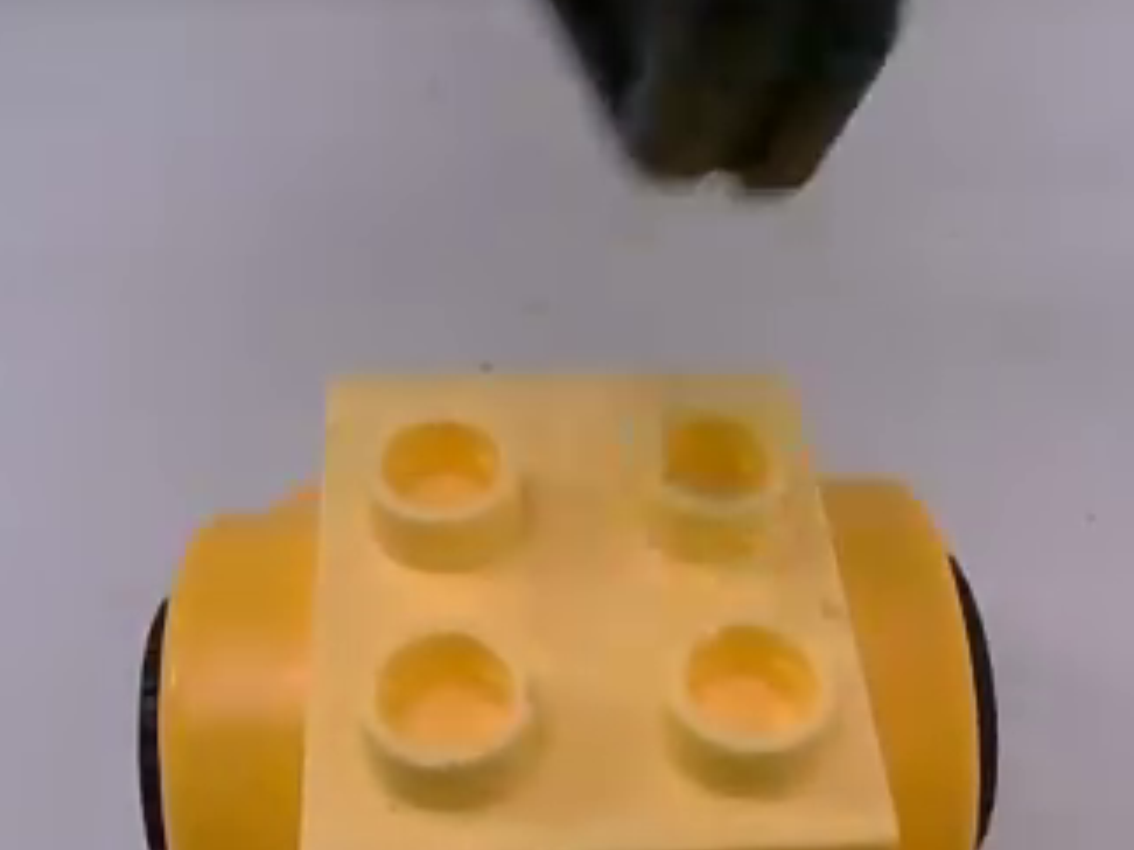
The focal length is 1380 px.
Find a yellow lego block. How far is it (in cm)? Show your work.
Pixel: (593, 767)
Edge pixels: (308, 699), (861, 675)
Span in the image = √((861 - 308)² + (699 - 675)²) = 554 px
Actual span ≈ 3.3 cm
Depth = focal length × actual span / span in the image = 1380 × 3.3 / 554 = 8.2 cm
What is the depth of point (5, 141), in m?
0.197
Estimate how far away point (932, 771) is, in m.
0.098
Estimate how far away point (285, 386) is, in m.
0.160
